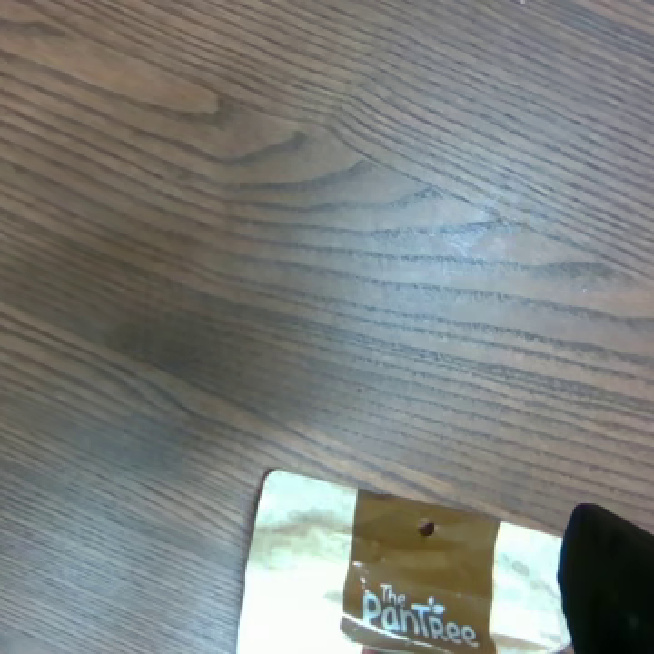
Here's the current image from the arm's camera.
To aim the arm at the packet at (387, 573), jog it 7 cm to the right and 16 cm down.
Seen from the camera, the packet at (387, 573) lies at a depth of 28 cm.
